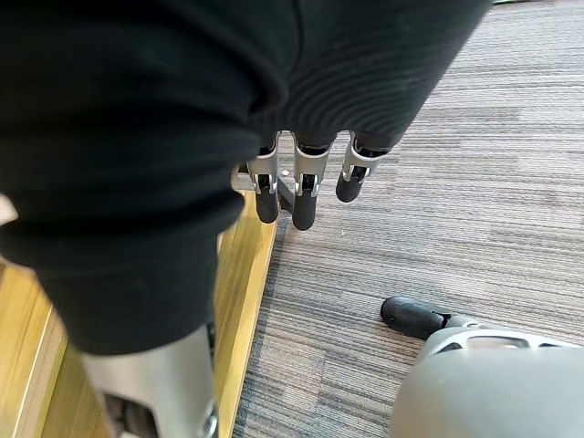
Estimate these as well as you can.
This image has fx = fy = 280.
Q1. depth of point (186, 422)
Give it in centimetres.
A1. 6.1 cm.

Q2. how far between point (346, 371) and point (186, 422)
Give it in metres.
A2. 0.542 m.

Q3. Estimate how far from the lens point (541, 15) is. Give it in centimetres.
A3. 54.5 cm.

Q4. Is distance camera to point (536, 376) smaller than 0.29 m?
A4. Yes.

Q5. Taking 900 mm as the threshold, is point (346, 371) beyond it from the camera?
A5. No.

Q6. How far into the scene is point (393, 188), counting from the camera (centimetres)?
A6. 57.5 cm.

